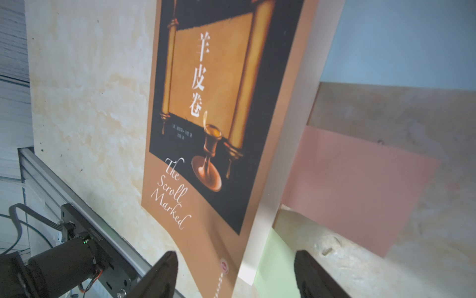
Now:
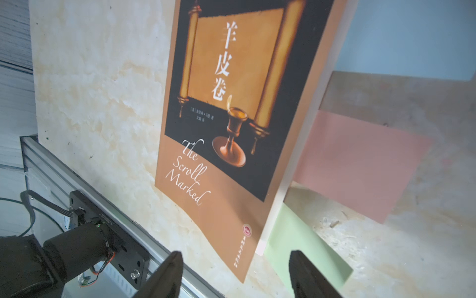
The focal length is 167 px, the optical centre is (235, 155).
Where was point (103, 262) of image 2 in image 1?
[90, 280]
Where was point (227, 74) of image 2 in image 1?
[203, 88]
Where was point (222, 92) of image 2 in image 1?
[199, 107]
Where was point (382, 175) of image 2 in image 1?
[378, 199]
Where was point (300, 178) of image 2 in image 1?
[288, 200]
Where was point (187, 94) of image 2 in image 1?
[168, 110]
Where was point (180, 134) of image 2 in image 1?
[163, 152]
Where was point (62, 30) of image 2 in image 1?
[55, 44]
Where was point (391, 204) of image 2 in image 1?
[390, 233]
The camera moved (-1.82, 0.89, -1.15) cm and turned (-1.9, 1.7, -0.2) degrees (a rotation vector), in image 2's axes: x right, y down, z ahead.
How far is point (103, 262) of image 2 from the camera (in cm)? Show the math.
Match in image 1: (90, 280)
Lens distortion: small, but non-square pixels can throw off triangulation
Estimated depth ≈ 26.7 cm
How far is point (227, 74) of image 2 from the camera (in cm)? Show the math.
Match in image 1: (203, 88)
Lens distortion: small, but non-square pixels can throw off triangulation
Estimated depth ≈ 12.9 cm
